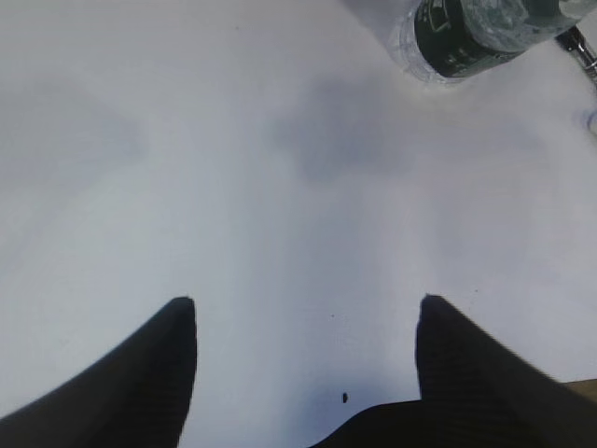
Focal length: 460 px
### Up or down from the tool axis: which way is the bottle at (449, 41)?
In gripper coordinates, the vertical direction toward the bottle at (449, 41) is up.

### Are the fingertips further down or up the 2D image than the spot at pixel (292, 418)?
In the 2D image, the fingertips appear further up.

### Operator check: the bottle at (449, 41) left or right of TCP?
The bottle at (449, 41) is positioned to the gripper's right.

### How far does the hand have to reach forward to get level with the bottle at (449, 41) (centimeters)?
For the fingertips to be even with the bottle at (449, 41), the arm must advance 17.6 cm.

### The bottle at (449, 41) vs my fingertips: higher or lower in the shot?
The bottle at (449, 41) is higher in the shot.

